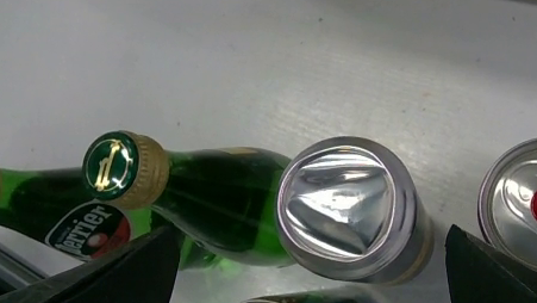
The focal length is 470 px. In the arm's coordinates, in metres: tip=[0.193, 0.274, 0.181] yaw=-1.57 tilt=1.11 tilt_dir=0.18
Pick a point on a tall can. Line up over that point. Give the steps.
Tall can: pixel (355, 223)
Where the gripper would land: (335, 245)
Offset right in the image ≈ 0.007 m
Offset up in the image ≈ 0.008 m
Image right, in the arm's axes = (cos(yaw), sin(yaw)) = (cos(-1.57), sin(-1.57)) = (0.001, -1.000)
Image up, in the arm's axes = (-sin(yaw), cos(yaw)) = (1.000, 0.001)
Move = offset right × image right + offset up × image up = 0.007 × (0.001, -1.000) + 0.008 × (1.000, 0.001) = (0.008, -0.007) m
Target = tip + move = (0.193, 0.274) + (0.008, -0.007) = (0.201, 0.267) m
Length of the move = √(0.008² + (-0.007)²) = 0.011 m
Lined up to begin with (within 0.02 m)? 0.011 < 0.02, so yes
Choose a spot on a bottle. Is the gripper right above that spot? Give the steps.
Bottle: pixel (48, 205)
Where the gripper would land: (335, 245)
Offset right in the image ≈ -0.146 m
Offset up in the image ≈ 0.022 m
Image right, in the arm's axes = (cos(yaw), sin(yaw)) = (cos(-1.57), sin(-1.57)) = (0.001, -1.000)
Image up, in the arm's axes = (-sin(yaw), cos(yaw)) = (1.000, 0.001)
Move = offset right × image right + offset up × image up = -0.146 × (0.001, -1.000) + 0.022 × (1.000, 0.001) = (0.022, 0.146) m
Target = tip + move = (0.193, 0.274) + (0.022, 0.146) = (0.215, 0.420) m
Length of the move = √(0.022² + 0.146²) = 0.148 m
Lined up (within 0.02 m)? 0.148 ≥ 0.02, so no
